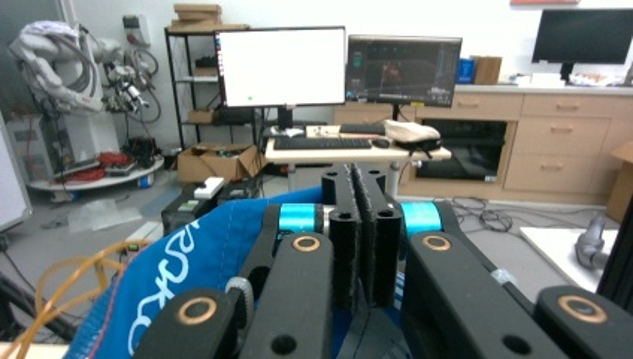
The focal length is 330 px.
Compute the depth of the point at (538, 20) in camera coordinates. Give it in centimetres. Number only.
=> 238.3
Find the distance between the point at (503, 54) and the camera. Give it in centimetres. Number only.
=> 249.4
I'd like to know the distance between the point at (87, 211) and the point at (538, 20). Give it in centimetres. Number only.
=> 355.0
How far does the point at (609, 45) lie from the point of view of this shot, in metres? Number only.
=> 2.281
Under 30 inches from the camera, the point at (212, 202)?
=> no
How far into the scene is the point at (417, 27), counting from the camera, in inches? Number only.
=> 99.6
